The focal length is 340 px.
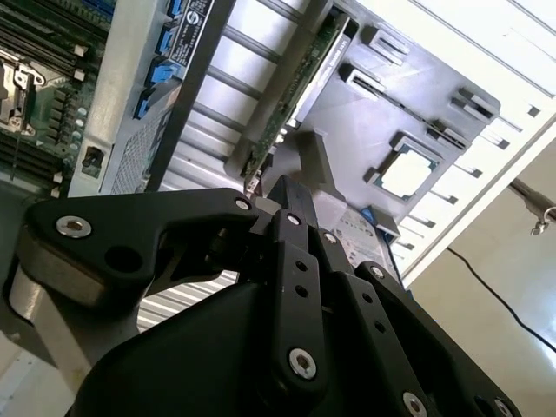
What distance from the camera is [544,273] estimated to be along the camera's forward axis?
5.487 feet

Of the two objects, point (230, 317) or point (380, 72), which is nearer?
point (230, 317)

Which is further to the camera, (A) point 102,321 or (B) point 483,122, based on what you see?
(B) point 483,122

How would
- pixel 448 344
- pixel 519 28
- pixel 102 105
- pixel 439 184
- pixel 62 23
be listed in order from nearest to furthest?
pixel 448 344 → pixel 102 105 → pixel 62 23 → pixel 519 28 → pixel 439 184

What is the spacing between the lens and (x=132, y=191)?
331mm

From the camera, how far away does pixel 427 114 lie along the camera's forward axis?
1.132ft

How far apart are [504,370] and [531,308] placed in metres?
0.528

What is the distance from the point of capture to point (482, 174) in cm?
38.7

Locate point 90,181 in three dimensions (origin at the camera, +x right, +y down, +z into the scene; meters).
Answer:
(-0.112, -0.016, 0.205)

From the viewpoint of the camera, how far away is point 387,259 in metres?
0.345

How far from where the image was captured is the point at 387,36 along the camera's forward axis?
289 mm

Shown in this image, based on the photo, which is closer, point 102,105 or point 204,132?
point 102,105

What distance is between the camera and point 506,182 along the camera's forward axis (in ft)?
1.290

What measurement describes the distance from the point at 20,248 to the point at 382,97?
0.333 m

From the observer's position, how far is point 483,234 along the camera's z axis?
1540mm

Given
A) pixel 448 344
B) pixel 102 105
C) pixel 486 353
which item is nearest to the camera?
pixel 448 344

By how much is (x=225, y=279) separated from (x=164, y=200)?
1.294 feet

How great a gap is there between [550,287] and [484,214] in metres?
0.655

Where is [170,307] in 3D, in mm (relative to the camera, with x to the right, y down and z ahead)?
(-155, 145, 500)

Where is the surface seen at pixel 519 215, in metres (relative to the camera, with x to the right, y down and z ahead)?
(1.062, 0.031, 1.493)

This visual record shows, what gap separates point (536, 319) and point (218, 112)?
2202 mm

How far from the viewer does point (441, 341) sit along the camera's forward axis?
9.2 cm

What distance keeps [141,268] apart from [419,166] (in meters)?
0.345
